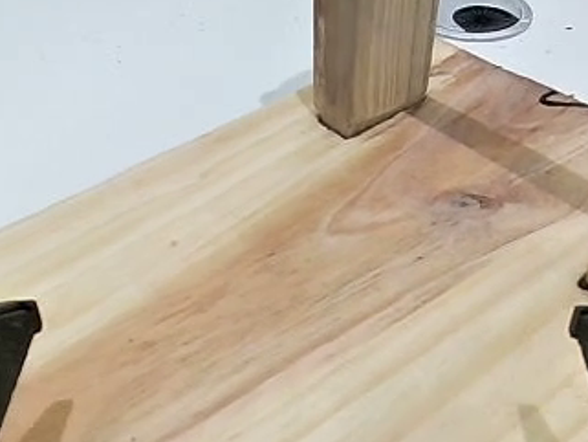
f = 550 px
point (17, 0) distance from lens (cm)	29.9
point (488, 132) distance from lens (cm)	18.1
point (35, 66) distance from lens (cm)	25.1
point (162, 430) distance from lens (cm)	11.0
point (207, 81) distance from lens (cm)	24.0
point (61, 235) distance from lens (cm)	15.3
